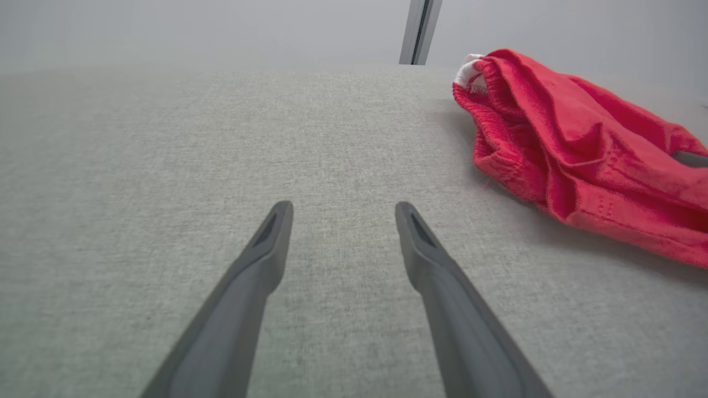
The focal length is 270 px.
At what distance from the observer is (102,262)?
0.375 ft

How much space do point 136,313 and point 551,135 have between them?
0.204m

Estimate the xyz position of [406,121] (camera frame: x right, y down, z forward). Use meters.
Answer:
(0.041, -0.052, 0.212)

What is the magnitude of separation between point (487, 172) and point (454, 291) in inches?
4.29

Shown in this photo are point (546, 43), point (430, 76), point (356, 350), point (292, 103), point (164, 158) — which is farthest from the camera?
point (546, 43)

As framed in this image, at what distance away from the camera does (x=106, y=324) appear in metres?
0.098

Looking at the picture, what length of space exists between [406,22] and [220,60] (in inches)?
16.06

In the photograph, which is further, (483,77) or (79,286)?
(483,77)

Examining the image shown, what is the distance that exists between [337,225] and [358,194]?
25 millimetres

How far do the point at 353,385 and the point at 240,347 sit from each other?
0.168ft

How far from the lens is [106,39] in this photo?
1.705ft

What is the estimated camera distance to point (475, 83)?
0.636 ft

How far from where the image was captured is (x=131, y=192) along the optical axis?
0.143m

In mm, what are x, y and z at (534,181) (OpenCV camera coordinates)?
(97, -3, 144)

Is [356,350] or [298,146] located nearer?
[356,350]

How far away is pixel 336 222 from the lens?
13.8 cm

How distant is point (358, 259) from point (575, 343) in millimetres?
97

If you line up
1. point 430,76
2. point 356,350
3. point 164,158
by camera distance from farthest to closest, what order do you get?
point 430,76, point 164,158, point 356,350

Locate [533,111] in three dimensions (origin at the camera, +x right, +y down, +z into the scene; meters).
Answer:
(0.098, -0.042, 0.147)

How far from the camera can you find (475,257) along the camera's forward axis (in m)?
0.130

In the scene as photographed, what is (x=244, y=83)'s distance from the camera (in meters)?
0.253

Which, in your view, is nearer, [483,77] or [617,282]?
[617,282]

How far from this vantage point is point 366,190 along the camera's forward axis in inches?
6.12
